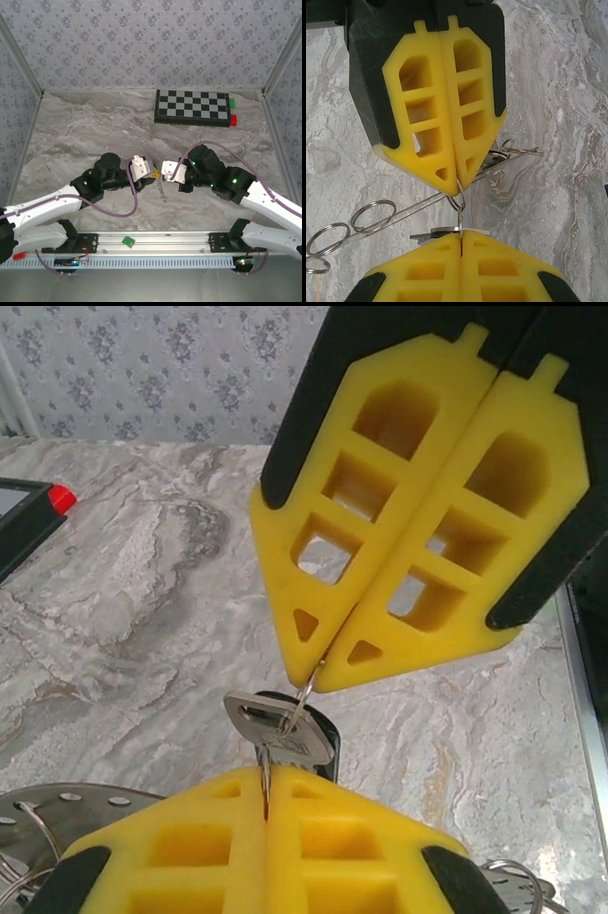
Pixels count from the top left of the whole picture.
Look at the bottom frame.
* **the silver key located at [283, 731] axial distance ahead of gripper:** 13 mm
